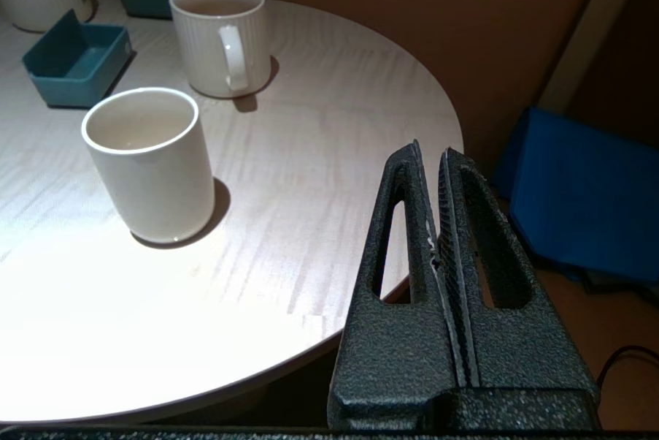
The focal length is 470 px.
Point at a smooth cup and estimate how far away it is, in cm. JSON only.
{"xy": [148, 164], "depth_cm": 30.2}
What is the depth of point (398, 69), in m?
0.601
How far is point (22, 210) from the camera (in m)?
0.383
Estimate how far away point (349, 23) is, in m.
0.684
